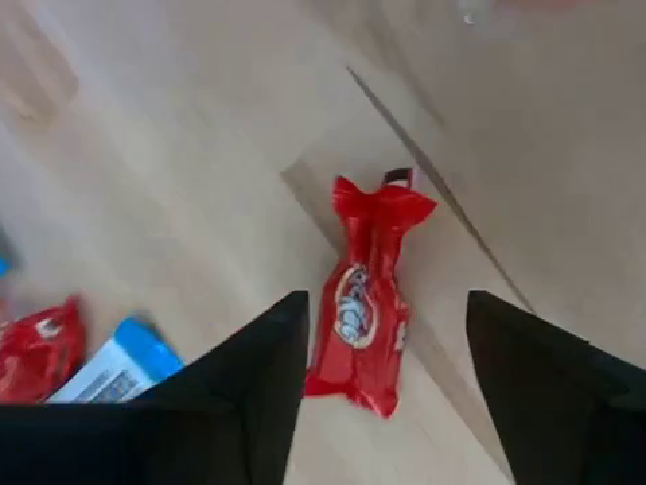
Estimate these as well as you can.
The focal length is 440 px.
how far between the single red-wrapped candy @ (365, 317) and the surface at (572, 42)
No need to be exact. 11 cm.
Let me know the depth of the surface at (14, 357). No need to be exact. 20 cm.
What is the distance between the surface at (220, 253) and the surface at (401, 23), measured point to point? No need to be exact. 11 cm.
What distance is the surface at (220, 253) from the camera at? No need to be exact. 18 cm.
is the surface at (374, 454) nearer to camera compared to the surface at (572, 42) No.
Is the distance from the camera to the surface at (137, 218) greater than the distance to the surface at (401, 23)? Yes.
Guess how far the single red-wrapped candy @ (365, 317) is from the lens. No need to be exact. 15 cm.
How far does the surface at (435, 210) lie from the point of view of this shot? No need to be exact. 15 cm.
